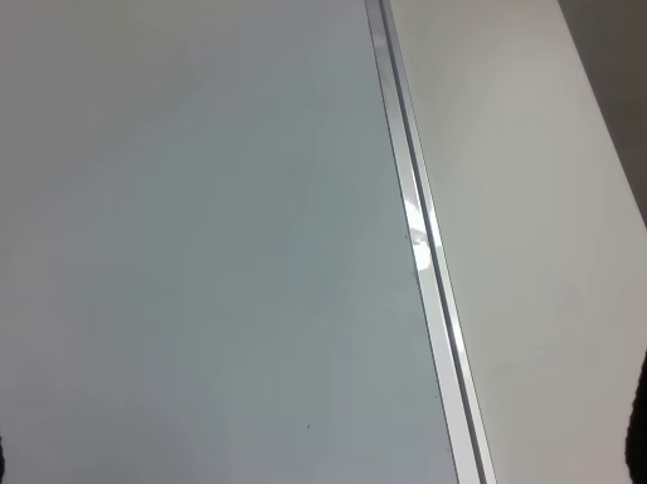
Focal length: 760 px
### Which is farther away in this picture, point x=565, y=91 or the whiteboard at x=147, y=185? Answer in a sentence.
Of the two, point x=565, y=91 and the whiteboard at x=147, y=185, the farther is point x=565, y=91.

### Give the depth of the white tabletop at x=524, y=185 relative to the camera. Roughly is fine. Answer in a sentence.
Judging by eye, the white tabletop at x=524, y=185 is 52 cm from the camera.

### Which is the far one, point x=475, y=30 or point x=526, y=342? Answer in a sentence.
Between point x=475, y=30 and point x=526, y=342, the one lying at greater depth is point x=475, y=30.

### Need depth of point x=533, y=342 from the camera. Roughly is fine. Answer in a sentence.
The range from the camera to point x=533, y=342 is 44 cm.

